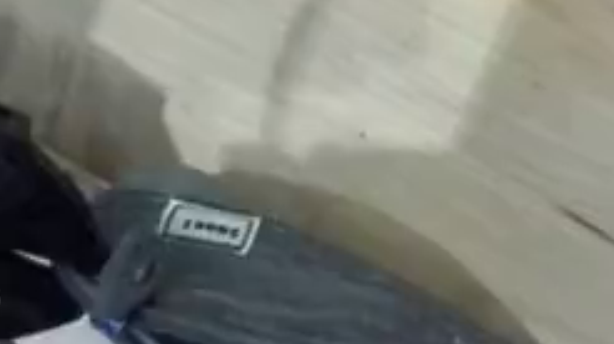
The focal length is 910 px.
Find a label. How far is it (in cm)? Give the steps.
Position in the image: (200, 223)
Opposite edges: (163, 215), (253, 236)
Span in pixels = sqrt((253 - 163)^2 + (236 - 215)^2) = 92 px
Actual span: about 3.6 cm
Depth = focal length * actual span / span in pixels = 910 * 3.6 / 92 = 35.6 cm
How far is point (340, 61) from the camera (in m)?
0.35
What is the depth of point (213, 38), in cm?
36.5
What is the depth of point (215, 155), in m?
0.38
